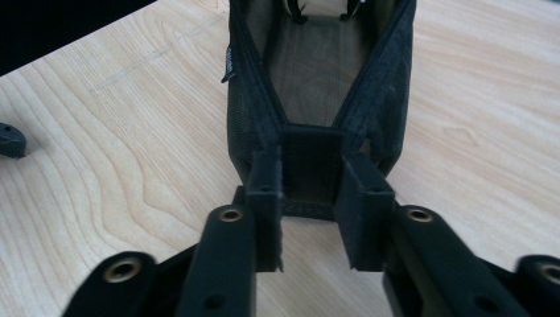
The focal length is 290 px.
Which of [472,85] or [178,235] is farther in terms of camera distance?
[472,85]

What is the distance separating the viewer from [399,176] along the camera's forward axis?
0.17m

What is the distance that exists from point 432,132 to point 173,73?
197 millimetres

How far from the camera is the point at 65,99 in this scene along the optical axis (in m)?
0.22

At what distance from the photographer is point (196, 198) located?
16.6 centimetres

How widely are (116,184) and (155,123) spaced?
0.05 meters

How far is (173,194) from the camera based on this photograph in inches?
6.64

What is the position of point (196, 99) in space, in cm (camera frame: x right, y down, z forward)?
(-6.2, -4.3, 21.3)

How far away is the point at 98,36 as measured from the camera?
271 millimetres

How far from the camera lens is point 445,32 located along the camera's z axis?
24.1 cm

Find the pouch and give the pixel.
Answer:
[316,73]

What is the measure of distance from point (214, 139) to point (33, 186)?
0.12 meters

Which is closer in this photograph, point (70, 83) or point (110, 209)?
point (110, 209)

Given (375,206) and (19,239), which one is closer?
(375,206)

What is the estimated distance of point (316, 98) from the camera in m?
0.20

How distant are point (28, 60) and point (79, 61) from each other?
0.08m

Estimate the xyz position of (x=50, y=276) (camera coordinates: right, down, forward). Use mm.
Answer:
(-117, 61, 146)

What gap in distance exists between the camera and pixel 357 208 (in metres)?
0.08
